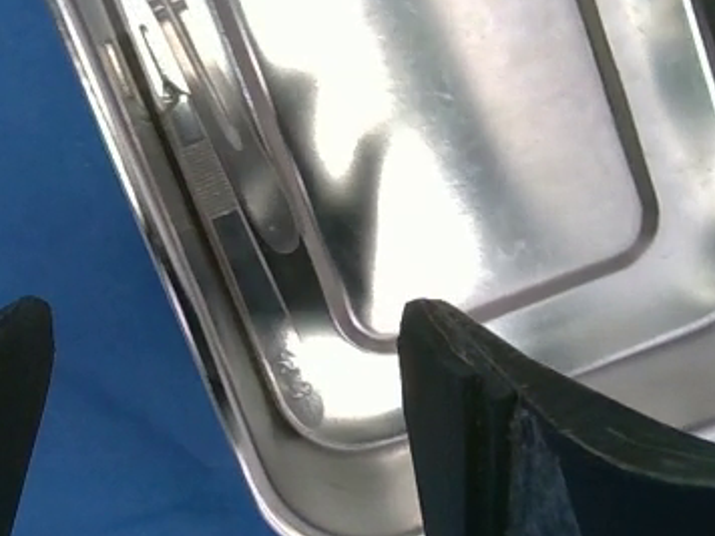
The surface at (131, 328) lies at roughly 21.6 centimeters from the camera.
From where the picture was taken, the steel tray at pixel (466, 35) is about 21.3 centimeters away.
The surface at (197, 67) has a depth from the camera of 20.5 centimeters.
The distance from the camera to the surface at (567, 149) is 22.3 centimeters.
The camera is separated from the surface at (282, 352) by 22.4 centimeters.
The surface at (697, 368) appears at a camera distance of 22.1 centimeters.
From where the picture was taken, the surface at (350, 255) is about 22.2 centimeters away.
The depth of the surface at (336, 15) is 20.7 centimeters.
